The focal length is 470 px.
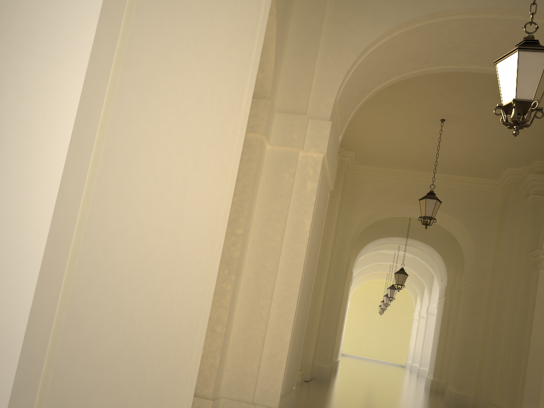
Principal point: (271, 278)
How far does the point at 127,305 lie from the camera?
1.67 meters

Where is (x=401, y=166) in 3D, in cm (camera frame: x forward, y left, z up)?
(1362, -379, 329)

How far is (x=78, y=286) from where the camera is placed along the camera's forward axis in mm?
1377

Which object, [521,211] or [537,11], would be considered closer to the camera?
[537,11]

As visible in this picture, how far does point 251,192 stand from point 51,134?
4.29 meters

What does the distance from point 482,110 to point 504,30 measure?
13.4 ft

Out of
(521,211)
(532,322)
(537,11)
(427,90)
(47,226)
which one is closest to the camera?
(47,226)

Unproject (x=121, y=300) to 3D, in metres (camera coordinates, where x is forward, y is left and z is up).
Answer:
(1.63, 0.53, -0.08)

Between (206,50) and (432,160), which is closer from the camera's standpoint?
(206,50)

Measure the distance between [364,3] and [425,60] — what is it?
1.36 m

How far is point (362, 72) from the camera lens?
20.8 ft

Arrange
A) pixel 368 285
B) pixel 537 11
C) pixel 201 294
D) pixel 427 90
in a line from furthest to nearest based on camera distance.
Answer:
pixel 368 285
pixel 427 90
pixel 537 11
pixel 201 294

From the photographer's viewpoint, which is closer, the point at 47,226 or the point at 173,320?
the point at 47,226

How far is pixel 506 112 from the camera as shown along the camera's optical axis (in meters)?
4.00

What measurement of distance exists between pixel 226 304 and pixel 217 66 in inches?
137

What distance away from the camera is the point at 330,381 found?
46.3 ft

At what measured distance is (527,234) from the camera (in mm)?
11585

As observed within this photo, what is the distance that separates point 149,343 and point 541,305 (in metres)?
11.4

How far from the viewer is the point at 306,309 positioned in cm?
658

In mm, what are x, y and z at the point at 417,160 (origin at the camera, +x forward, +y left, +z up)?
(13027, -4069, 3291)

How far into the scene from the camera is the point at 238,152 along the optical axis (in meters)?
2.60

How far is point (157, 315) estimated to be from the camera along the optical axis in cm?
193

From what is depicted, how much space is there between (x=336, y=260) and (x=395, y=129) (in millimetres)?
4255
